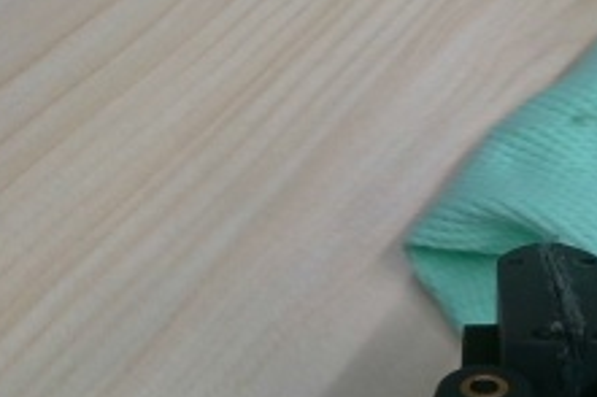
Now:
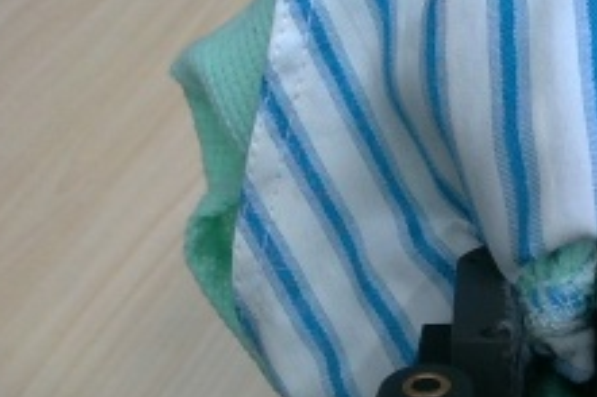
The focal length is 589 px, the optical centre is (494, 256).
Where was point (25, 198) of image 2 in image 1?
out of view
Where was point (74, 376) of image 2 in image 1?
out of view
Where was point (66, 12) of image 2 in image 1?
out of view
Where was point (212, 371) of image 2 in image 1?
out of view
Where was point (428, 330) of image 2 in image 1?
on the gripper
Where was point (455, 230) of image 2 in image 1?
out of view
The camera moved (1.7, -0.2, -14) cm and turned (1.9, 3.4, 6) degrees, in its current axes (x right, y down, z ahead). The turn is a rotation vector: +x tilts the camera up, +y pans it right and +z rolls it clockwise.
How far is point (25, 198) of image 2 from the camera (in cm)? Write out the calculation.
Match in image 1: out of view, so can't triangulate
Estimated depth: about 28.1 cm
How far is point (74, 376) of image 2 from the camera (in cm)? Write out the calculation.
Match in image 1: out of view, so can't triangulate
Estimated depth: about 25.3 cm
